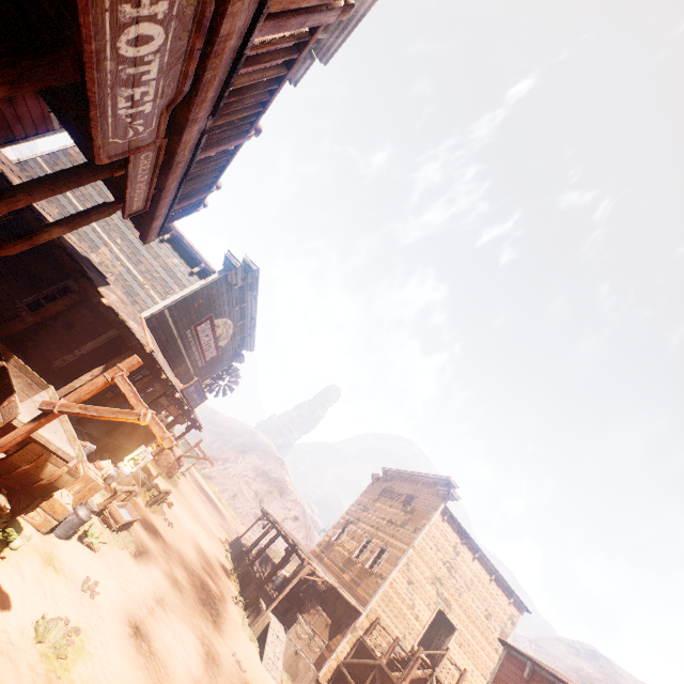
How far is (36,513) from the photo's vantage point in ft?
22.6

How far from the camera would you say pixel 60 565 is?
6777 millimetres

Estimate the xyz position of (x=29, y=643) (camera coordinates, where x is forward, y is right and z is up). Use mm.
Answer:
(4898, -4477, -4324)

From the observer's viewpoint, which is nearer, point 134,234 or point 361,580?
point 134,234

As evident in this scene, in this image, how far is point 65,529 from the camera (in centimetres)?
744

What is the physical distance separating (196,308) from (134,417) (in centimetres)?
943

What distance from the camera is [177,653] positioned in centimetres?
837

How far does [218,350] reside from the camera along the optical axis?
18.6 m

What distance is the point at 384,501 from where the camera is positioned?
989 inches

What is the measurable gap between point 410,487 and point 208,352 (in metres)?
16.7

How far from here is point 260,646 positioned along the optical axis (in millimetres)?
14781

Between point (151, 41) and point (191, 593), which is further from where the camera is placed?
point (191, 593)

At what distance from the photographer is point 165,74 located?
1.91m

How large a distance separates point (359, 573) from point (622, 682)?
286 ft

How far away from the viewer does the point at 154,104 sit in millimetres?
2129

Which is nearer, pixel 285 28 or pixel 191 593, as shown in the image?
pixel 285 28

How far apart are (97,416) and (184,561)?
12.7 metres

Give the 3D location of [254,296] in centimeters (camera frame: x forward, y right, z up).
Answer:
(1589, -405, 211)

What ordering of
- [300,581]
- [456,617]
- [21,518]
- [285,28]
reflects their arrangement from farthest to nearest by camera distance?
[300,581] > [456,617] > [21,518] > [285,28]

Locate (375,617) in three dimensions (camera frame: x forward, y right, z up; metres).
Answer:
(17.28, 1.70, -13.91)

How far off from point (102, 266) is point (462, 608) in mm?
24146

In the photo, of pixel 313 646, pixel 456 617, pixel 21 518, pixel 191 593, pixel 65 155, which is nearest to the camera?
pixel 21 518

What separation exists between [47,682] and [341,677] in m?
16.3
